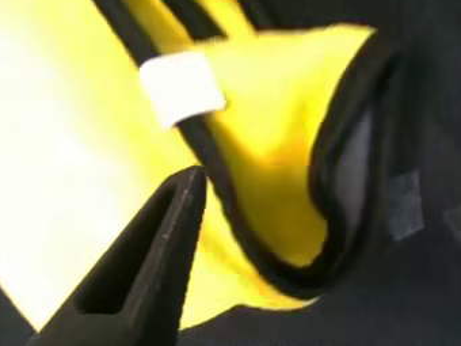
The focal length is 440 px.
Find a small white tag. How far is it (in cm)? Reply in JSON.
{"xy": [176, 78], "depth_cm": 14.7}
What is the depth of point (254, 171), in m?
0.157
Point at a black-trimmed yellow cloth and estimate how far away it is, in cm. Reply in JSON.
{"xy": [11, 109], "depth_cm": 15.7}
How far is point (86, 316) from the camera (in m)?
0.083
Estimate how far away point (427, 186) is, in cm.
19.9
